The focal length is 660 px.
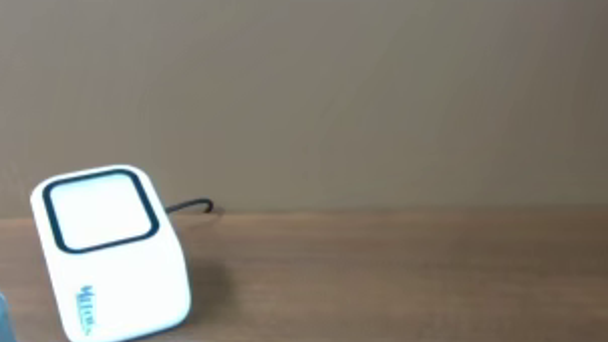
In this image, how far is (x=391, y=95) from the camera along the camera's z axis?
591 millimetres

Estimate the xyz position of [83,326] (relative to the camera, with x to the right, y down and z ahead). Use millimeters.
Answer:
(-147, 104, 424)

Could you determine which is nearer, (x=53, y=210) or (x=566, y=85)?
(x=53, y=210)

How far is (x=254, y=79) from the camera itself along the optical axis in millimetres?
591

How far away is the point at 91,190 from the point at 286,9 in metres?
0.22

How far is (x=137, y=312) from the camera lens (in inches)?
17.24

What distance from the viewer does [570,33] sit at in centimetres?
56.6

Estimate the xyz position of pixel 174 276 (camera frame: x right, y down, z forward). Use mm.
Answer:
(-90, 73, 446)

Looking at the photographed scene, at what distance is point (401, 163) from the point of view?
0.61 meters

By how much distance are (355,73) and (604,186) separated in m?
0.26

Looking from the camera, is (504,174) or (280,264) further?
(504,174)

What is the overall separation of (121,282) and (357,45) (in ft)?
0.94

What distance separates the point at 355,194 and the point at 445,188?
85 mm

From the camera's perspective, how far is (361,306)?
47.2 centimetres

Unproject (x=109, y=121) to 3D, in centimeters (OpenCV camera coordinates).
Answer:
(-18.1, -4.5, 61.1)

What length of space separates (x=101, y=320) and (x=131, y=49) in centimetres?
26.1

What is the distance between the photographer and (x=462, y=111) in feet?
1.95

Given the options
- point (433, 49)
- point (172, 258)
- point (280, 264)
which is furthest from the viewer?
point (433, 49)

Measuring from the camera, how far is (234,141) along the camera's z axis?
2.012 feet

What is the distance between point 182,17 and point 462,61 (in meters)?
0.24

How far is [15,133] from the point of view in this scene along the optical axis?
619 mm

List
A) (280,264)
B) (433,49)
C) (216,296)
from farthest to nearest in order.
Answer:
1. (433,49)
2. (280,264)
3. (216,296)

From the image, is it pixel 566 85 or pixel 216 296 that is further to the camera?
pixel 566 85
